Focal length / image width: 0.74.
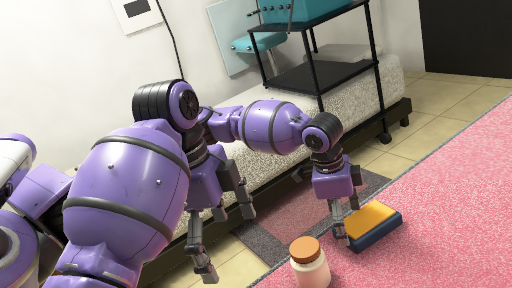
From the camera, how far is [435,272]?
77.5 centimetres

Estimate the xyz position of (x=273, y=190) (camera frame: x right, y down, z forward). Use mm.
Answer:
(106, 283, 2328)

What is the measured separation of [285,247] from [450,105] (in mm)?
1856

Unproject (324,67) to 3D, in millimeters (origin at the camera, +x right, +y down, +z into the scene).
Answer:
(482, -538, 2691)

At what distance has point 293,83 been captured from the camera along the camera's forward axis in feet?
8.456

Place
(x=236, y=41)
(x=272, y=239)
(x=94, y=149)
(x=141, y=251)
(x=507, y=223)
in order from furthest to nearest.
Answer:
(x=236, y=41) > (x=272, y=239) > (x=507, y=223) > (x=94, y=149) > (x=141, y=251)

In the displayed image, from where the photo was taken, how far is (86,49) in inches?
98.91

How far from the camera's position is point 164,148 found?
0.418 m

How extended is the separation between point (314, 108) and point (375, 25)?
6.402 ft

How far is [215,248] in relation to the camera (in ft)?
7.518

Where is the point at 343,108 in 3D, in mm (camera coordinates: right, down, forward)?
(567, -230, 2478)

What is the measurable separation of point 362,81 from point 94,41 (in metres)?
1.788

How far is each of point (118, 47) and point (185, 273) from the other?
1.558m

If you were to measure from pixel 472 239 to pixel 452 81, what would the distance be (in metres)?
2.951

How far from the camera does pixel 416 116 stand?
3.007m

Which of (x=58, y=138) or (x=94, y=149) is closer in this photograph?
(x=94, y=149)

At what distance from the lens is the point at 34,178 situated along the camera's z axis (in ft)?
2.731

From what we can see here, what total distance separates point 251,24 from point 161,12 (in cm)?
75.9

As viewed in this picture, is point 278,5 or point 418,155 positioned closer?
point 278,5

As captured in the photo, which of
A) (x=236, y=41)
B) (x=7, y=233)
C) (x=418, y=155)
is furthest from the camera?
(x=236, y=41)

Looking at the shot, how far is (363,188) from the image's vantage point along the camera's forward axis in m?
2.352

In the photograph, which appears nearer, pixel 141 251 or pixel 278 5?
pixel 141 251

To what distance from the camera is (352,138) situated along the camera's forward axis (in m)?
2.587
